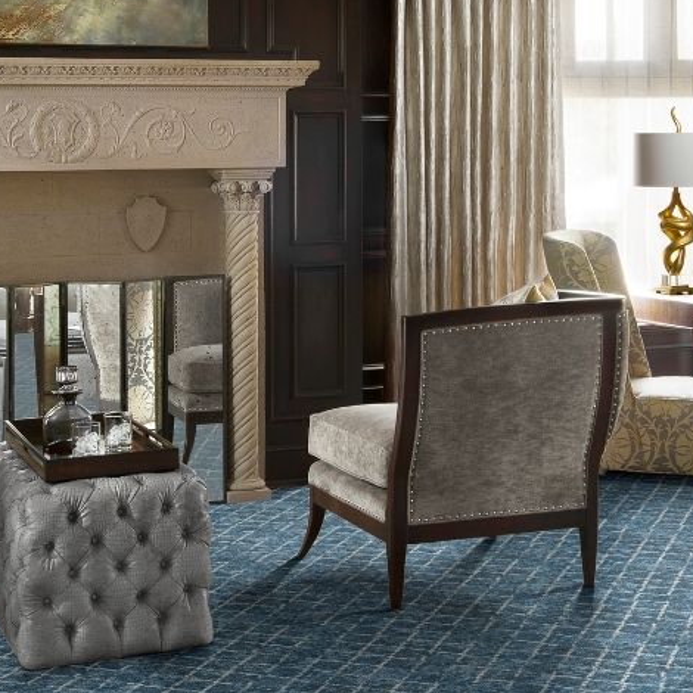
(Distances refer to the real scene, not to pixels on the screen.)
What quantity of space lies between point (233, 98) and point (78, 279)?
0.99 meters

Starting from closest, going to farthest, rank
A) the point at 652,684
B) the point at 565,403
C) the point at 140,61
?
the point at 652,684
the point at 565,403
the point at 140,61

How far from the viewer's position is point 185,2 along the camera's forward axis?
6476 mm

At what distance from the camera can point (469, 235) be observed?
7514 millimetres

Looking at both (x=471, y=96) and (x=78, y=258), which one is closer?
(x=78, y=258)

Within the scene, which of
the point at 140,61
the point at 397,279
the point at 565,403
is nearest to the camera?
the point at 565,403

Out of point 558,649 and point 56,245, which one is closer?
point 558,649

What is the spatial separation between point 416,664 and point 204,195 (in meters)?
2.85

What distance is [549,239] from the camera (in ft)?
24.1

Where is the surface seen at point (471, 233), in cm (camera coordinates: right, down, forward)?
(61, -55, 752)

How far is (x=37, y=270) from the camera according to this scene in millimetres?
6279

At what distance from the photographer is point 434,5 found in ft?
24.1

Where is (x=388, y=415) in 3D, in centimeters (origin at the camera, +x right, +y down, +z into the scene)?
(14, 23, 513)

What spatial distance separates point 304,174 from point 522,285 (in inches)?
54.9

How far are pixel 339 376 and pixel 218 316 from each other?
2.54ft

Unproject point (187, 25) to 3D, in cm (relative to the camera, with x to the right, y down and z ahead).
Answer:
(-68, -137, 649)

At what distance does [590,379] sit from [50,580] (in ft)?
6.40

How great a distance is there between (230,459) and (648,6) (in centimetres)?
349

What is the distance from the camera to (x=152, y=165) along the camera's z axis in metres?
6.20

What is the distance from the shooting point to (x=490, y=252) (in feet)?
24.8

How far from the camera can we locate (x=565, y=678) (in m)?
4.21

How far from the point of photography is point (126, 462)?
14.4 feet

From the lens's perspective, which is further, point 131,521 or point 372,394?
point 372,394
